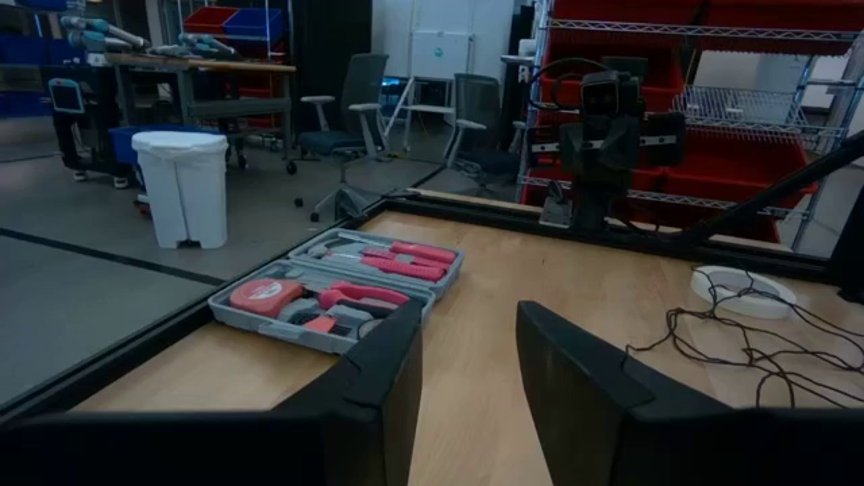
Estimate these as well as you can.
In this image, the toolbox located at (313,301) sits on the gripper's left.
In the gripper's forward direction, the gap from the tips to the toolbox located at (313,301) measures 31 cm.
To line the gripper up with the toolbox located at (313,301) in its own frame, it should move 14 cm to the left and 15 cm down.
